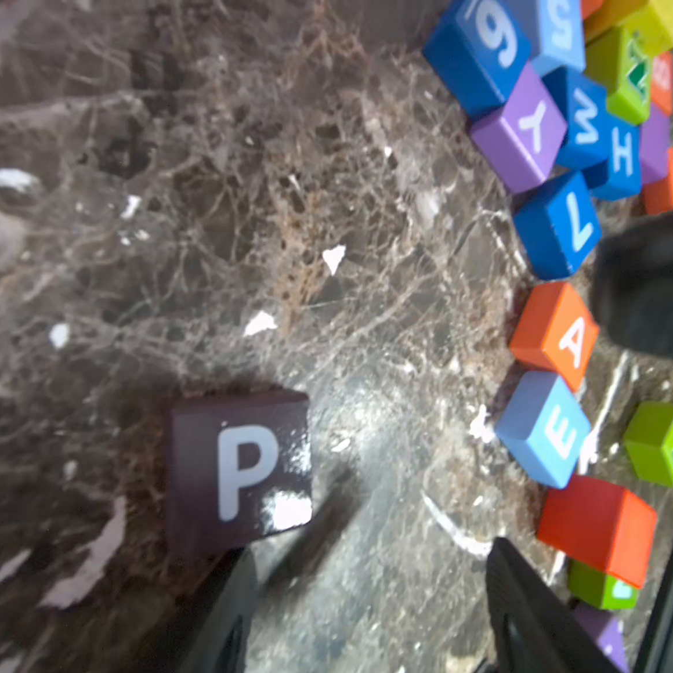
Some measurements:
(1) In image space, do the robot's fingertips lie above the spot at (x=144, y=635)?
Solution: Yes.
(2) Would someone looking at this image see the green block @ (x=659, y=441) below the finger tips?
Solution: No.
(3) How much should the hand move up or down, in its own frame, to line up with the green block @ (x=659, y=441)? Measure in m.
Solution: Move the gripper 0.038 m down.
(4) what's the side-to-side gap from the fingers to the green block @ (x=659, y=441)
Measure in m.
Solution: It comes to 0.140 m right.
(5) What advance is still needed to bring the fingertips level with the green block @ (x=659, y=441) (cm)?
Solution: About 8.4 cm.
